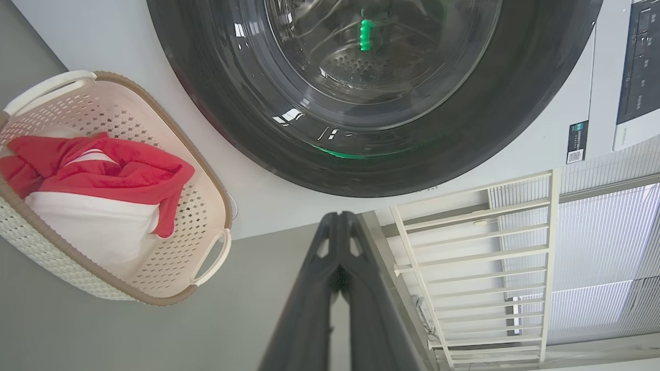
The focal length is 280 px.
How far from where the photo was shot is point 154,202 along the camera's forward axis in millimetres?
392

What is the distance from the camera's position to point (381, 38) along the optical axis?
413 mm

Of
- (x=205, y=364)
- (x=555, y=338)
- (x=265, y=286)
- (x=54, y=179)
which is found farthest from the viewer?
(x=555, y=338)

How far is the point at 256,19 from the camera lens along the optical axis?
0.393 m

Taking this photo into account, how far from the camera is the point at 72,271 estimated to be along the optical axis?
0.359m

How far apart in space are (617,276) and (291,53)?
2494mm

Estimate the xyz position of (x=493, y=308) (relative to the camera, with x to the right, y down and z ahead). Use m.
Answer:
(1.266, 0.953, 2.061)

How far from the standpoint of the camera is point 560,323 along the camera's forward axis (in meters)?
1.985

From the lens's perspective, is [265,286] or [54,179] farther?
[265,286]

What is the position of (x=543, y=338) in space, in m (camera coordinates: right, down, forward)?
(1.647, 1.182, 1.993)

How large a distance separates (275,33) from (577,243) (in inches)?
84.89

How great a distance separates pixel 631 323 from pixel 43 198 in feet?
10.451

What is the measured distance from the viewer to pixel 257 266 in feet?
2.674

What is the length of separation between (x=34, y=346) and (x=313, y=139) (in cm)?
47.0

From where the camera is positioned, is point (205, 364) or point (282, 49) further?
point (205, 364)

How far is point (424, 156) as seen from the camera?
1.383 feet

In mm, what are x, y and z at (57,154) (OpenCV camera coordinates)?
(-367, -42, 372)

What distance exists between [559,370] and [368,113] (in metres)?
2.721

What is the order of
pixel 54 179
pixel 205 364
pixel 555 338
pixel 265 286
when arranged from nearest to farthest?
pixel 54 179 → pixel 205 364 → pixel 265 286 → pixel 555 338

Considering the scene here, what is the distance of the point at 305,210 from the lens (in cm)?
52.7

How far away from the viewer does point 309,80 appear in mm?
443

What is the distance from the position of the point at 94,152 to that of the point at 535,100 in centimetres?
58.3

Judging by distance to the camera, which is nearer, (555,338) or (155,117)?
(155,117)
